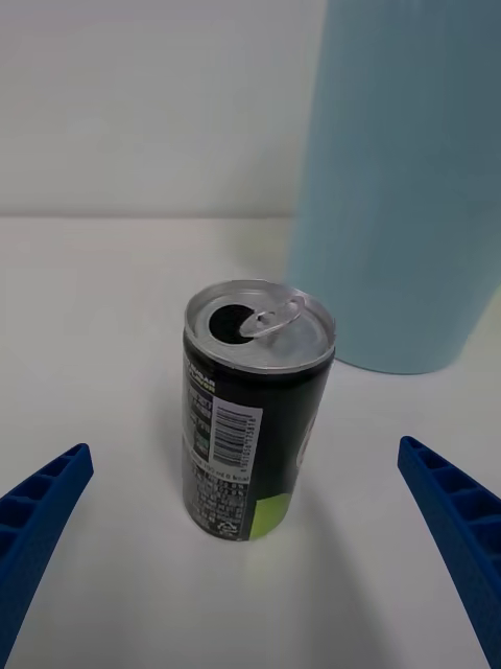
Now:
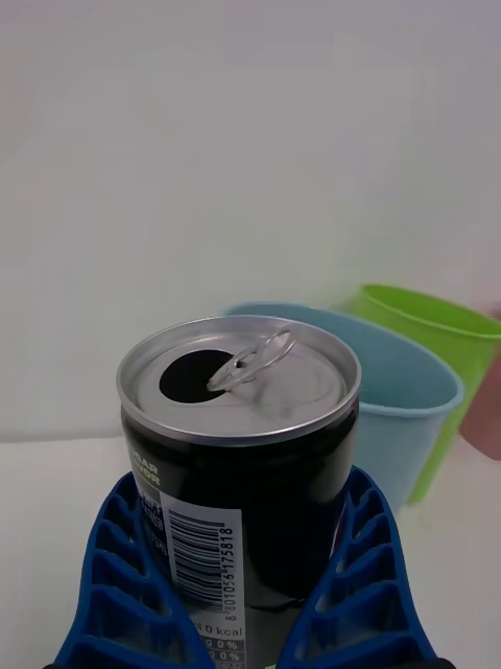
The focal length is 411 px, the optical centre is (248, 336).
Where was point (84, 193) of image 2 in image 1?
out of view
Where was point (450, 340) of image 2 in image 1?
out of view
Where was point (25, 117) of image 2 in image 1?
out of view
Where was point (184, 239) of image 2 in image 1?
out of view
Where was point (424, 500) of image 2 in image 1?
out of view
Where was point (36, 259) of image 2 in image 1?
out of view
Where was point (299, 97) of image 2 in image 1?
out of view
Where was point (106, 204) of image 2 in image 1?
out of view
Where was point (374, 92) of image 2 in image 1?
out of view
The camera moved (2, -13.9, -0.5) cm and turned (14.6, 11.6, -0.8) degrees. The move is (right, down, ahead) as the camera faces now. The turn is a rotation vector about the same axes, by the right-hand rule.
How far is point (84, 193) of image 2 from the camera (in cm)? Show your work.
Match in image 1: out of view, so can't triangulate
Depth by eye ≈ 37.9 cm
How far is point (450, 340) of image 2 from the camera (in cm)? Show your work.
Match in image 1: out of view, so can't triangulate
Depth by eye ≈ 38.5 cm
